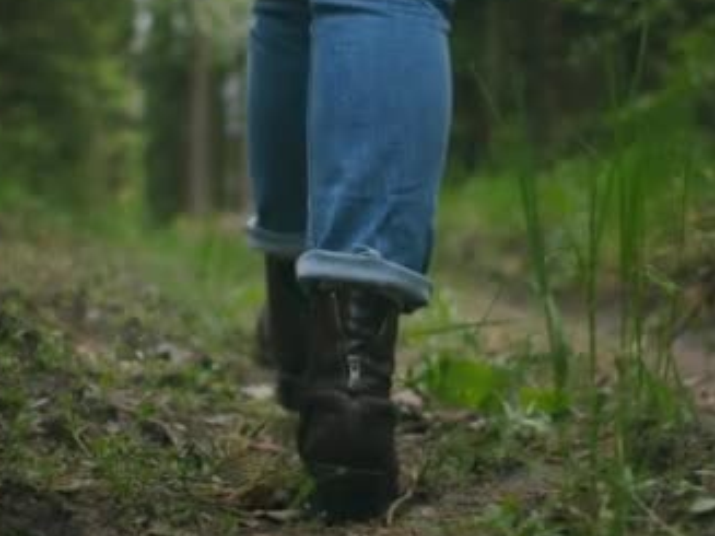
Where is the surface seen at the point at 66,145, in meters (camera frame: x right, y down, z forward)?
(-2.26, -0.95, 9.17)

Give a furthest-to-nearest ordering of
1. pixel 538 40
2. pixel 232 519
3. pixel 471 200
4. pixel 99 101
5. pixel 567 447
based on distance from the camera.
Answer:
pixel 99 101 → pixel 538 40 → pixel 471 200 → pixel 232 519 → pixel 567 447

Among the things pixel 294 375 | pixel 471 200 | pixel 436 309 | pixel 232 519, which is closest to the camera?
pixel 232 519

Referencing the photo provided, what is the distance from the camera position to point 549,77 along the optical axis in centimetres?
742

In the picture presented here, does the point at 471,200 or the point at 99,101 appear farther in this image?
the point at 99,101

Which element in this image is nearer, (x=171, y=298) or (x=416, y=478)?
(x=416, y=478)

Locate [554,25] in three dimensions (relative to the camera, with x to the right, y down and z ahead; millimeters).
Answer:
(1233, -1521, 7406)

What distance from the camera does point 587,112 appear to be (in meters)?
6.91

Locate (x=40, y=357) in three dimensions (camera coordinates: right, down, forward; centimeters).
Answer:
(-58, 16, 218)

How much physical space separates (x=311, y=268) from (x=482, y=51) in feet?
22.9

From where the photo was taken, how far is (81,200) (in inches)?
369

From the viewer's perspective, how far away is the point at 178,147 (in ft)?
89.2

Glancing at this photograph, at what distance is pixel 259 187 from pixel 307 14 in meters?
0.33

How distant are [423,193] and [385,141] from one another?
0.09m

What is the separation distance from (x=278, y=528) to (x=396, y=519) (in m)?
0.16

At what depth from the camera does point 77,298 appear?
3.29 meters

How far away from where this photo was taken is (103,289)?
377cm

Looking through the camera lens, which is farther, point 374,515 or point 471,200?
point 471,200

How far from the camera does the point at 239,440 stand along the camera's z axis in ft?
6.71

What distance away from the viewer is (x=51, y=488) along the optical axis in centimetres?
145

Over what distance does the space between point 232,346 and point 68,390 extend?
1.12 m

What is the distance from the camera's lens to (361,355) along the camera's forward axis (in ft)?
5.07

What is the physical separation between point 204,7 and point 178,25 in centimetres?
187
